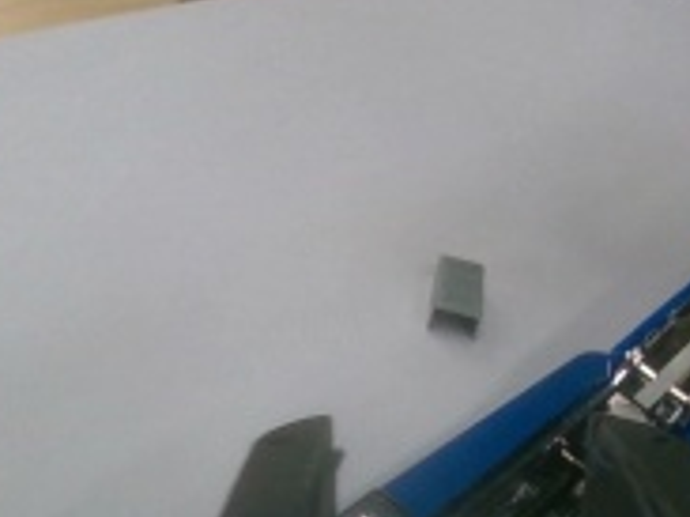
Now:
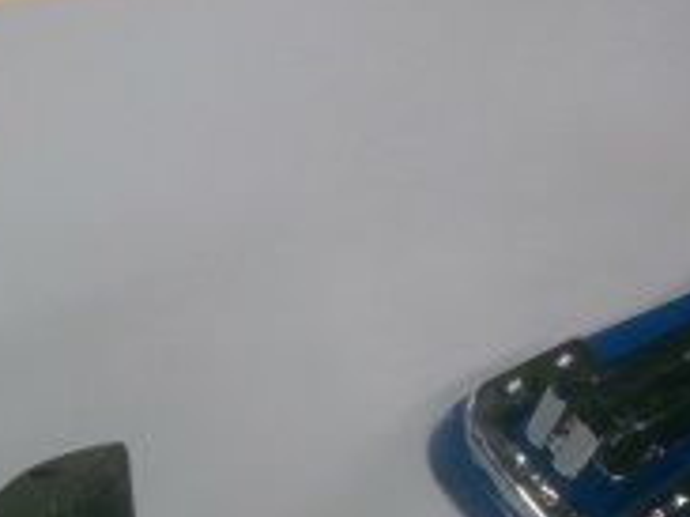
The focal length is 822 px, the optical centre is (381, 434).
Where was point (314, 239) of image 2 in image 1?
[26, 396]
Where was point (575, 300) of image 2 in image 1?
[378, 424]
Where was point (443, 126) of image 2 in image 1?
[201, 224]
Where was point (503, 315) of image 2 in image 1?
hidden
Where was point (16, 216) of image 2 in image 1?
out of view
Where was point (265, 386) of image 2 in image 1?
out of view
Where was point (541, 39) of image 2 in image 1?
[318, 110]
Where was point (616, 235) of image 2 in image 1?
[423, 333]
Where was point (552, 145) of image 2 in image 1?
[338, 231]
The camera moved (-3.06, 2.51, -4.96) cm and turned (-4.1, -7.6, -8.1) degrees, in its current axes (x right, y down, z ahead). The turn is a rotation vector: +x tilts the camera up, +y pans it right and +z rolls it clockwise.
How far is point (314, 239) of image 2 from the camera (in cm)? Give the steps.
Match in image 1: (26, 396)
Lens distortion: small
Corrected for the turn = (26, 396) rotated by (4.1, 7.6, 8.1) degrees = (159, 300)
Parallax in x = 159 - 314 = -155 px
Pixels from centre = 159 - 381 = -222 px
Depth = (focal length * move right - pixels from centre * move ahead) / parallax = (822 * (-3.06) - (-222) * (-4.96)) / (-155) = (-2515.32 - 1101.12) / (-155) = -3616.44 / (-155) = 23.3 cm
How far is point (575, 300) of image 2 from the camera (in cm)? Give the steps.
Match in image 1: (378, 424)
Lens distortion: small
Corrected for the turn = (378, 424) rotated by (4.1, 7.6, 8.1) degrees = (493, 372)
Parallax in x = 493 - 575 = -82 px
Pixels from centre = 493 - 381 = 112 px
Depth = (focal length * move right - pixels from centre * move ahead) / parallax = (822 * (-3.06) - 112 * (-4.96)) / (-82) = (-2515.32 - (-555.52)) / (-82) = -1959.8 / (-82) = 23.9 cm
